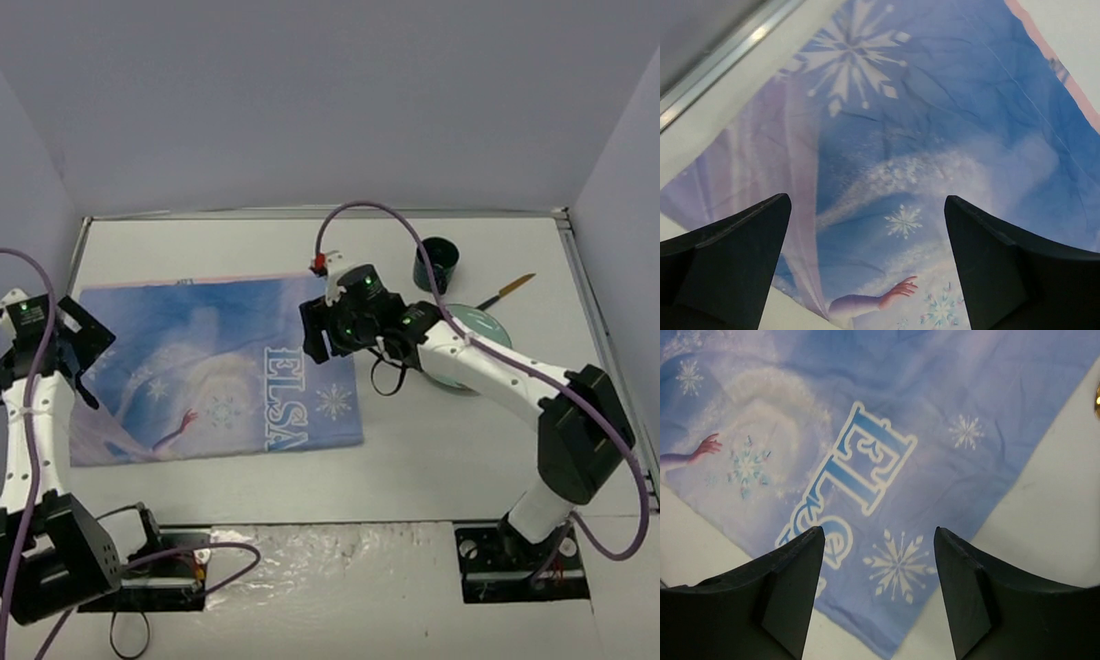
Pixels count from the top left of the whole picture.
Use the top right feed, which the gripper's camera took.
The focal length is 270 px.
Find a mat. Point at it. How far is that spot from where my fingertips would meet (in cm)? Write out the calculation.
Where the fingertips would meet: pixel (867, 199), depth ≈ 14.9 cm
Mat: pixel (935, 137), depth ≈ 29.6 cm
Forward = object depth - fingertip depth = 29.6 - 14.9 = 14.7 cm
Right of the fingertips ≈ 6.9 cm
Down from the fingertips ≈ -5.1 cm
Distance = sqrt(forward^2 + right^2 + down^2) = sqrt(14.7^2 + 6.9^2 + (-5.1)^2) = 17.0 cm
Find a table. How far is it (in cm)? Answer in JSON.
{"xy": [729, 96], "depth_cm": 24.7}
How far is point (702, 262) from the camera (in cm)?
7.5
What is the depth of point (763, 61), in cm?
24.9
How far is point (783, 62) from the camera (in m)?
0.252
